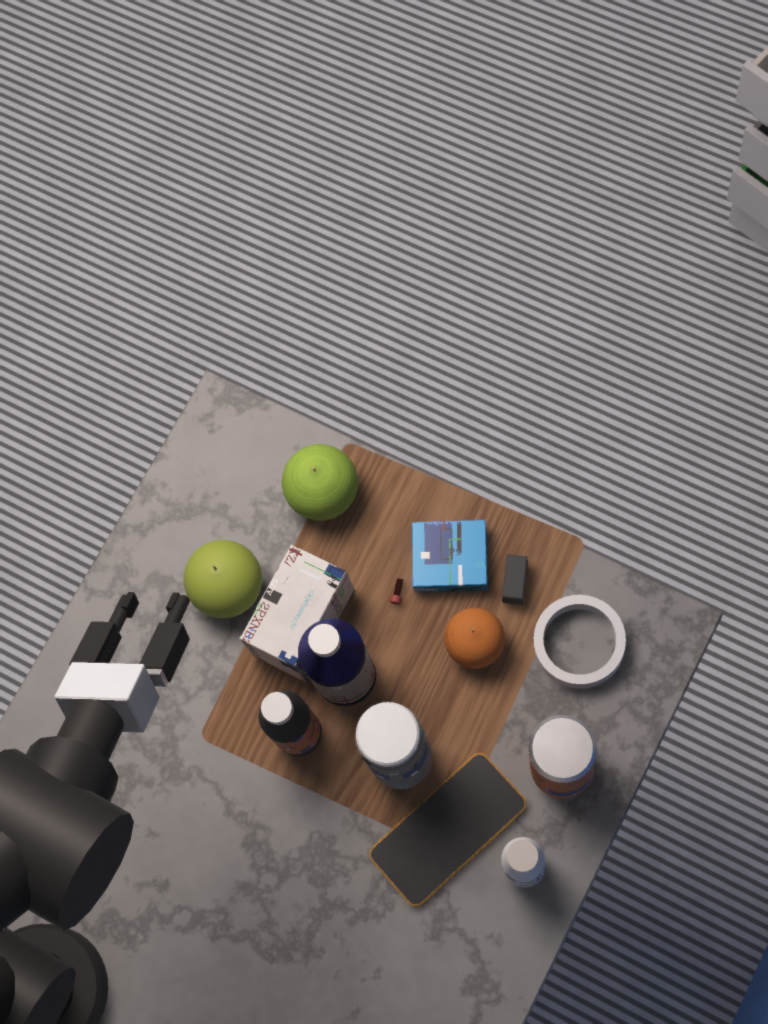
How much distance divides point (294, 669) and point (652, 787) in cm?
101.9

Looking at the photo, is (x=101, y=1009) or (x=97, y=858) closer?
(x=97, y=858)

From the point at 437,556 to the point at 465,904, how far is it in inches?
14.30

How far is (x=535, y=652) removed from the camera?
1707 mm

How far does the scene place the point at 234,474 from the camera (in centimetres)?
181.7

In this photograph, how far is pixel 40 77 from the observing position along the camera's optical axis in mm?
3031

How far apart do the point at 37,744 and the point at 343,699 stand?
1.544ft

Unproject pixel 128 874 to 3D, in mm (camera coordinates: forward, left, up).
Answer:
(1694, 267, -379)

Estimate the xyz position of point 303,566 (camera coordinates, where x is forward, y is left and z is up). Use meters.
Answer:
(1.692, 0.084, -0.057)

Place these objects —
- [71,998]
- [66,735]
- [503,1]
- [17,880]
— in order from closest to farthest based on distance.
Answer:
[17,880] < [66,735] < [71,998] < [503,1]

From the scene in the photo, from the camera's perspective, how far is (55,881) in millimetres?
1196

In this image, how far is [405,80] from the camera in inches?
116.14

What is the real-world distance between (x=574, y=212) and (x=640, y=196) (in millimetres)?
118

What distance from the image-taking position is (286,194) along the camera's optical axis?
2904mm

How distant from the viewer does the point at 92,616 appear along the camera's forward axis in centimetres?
178.4

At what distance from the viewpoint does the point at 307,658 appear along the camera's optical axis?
160.5 cm

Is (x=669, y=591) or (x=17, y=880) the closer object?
(x=17, y=880)

